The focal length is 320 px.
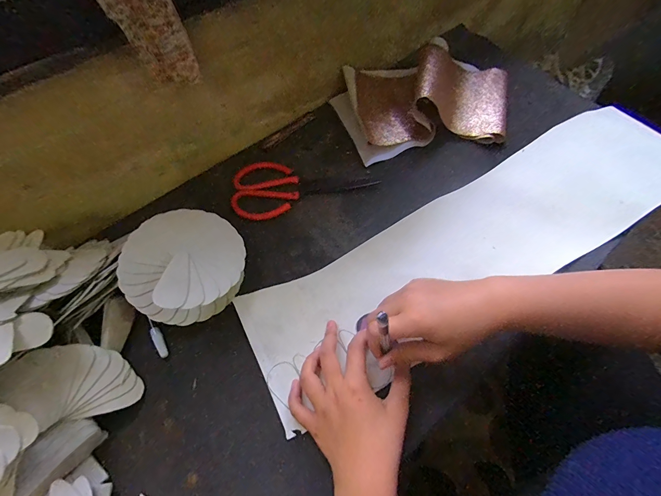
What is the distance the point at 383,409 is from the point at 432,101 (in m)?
0.395

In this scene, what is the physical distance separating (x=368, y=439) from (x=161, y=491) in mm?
201

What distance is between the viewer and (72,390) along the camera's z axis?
310 mm

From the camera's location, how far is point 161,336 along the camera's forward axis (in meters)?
0.363

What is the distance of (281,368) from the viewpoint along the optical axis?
0.345m

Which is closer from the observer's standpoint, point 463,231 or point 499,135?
point 463,231

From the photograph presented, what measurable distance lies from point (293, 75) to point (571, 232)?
437 mm

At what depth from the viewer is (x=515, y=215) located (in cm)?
41.9

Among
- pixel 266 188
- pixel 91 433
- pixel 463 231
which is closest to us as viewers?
pixel 91 433

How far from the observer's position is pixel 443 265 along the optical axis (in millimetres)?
388

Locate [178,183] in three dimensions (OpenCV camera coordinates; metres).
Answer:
(-0.222, -0.094, 0.463)

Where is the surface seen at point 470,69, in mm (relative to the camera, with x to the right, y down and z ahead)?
(235, -300, 533)

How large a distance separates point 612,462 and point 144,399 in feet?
1.432

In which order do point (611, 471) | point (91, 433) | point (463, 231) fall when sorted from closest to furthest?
point (611, 471) < point (91, 433) < point (463, 231)

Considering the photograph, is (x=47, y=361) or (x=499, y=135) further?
(x=499, y=135)

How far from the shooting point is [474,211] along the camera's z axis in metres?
0.420

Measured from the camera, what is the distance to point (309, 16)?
1.375ft

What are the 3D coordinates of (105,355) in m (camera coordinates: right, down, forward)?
(-0.240, 0.115, 0.338)

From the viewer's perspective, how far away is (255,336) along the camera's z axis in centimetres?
36.0

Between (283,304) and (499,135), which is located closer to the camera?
(283,304)

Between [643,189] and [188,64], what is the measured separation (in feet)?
1.915

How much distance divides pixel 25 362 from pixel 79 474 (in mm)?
113

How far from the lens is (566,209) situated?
1.358 feet
